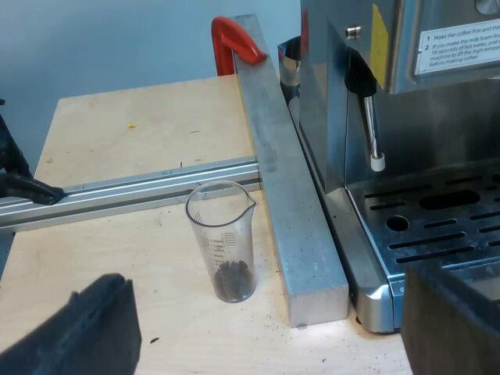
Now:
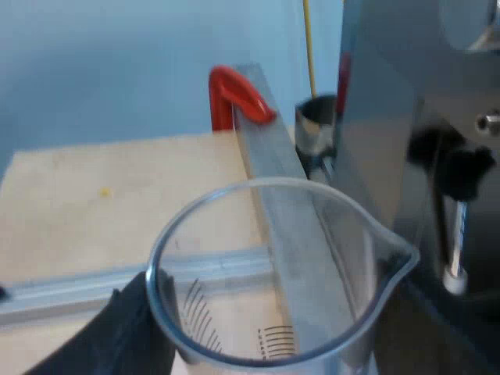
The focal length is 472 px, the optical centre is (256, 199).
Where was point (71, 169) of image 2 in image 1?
[104, 109]
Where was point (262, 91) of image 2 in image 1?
[256, 37]
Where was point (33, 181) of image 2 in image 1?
[76, 119]
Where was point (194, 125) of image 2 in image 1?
[209, 75]
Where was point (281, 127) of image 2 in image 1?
[270, 66]
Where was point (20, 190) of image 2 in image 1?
[67, 126]
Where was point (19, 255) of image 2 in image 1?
[71, 172]
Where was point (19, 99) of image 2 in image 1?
[54, 57]
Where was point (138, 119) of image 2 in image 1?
[159, 72]
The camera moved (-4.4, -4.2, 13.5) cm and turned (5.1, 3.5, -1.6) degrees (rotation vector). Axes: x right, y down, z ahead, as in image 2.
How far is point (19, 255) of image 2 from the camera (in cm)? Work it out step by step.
In image 1: (71, 172)
Lens distortion: small
Without the rotation = (71, 172) rotated by (-5.1, -3.5, 1.6) degrees = (37, 208)
Parallax in y = 208 - 255 = -47 px
Pixels from centre = 208 - 199 = 9 px
Depth = (focal length * move down - pixels from centre * move ahead) / parallax = (472 * (-4.2) - 9 * 13.5) / (-47) = (-1982.4 - 121.5) / (-47) = -2103.9 / (-47) = 44.8 cm
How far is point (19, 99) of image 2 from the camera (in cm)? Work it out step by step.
In image 1: (54, 57)
Lens distortion: small
Without the rotation = (54, 57) rotated by (-5.1, -3.5, 1.6) degrees = (28, 92)
Parallax in x = 28 - 19 = 9 px, too small to triangulate
Depth: about 103.3 cm
